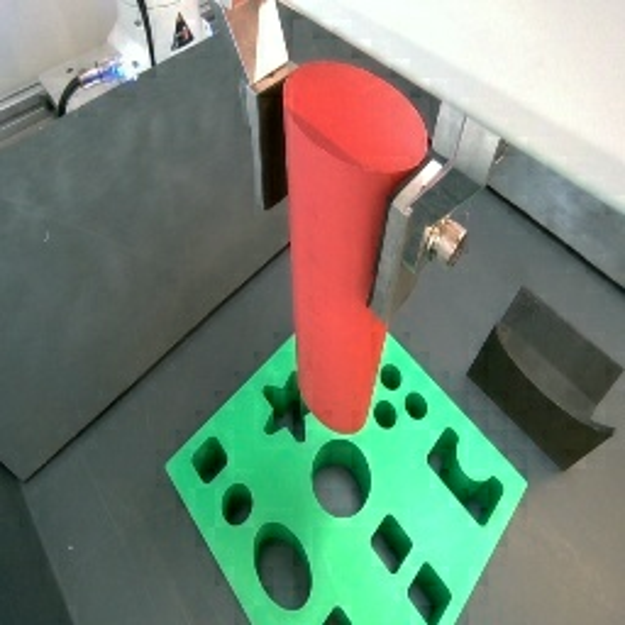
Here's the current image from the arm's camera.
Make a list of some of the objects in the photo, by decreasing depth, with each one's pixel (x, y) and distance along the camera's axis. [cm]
1. black curved block: [533, 364], 38.6 cm
2. green board with holes: [399, 518], 31.7 cm

